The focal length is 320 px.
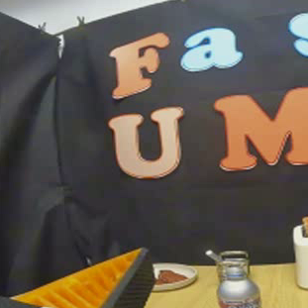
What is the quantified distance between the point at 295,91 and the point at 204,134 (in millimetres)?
297

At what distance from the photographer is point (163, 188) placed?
98.1cm

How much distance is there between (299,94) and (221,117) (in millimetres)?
235

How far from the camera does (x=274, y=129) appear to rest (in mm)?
833

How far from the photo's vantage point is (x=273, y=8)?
2.804ft

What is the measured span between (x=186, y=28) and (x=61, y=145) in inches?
25.30

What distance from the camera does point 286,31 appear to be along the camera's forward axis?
833 mm

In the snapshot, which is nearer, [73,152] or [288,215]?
[288,215]

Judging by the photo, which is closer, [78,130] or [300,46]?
[300,46]

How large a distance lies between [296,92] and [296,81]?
39 mm

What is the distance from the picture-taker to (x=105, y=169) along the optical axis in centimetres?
111.2

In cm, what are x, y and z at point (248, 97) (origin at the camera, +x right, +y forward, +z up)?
(26.4, 87.1, 18.3)

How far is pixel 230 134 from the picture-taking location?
889mm

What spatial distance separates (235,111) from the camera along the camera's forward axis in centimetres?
88.6

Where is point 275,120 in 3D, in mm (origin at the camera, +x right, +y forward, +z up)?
(328, 832, 105)

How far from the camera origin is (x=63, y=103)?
3.864 feet

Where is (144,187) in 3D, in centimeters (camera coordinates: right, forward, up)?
(-3.3, 101.3, -12.1)

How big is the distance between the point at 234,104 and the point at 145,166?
352 mm

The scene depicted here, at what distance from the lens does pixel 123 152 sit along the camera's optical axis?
1.055m

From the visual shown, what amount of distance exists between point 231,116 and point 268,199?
287 mm
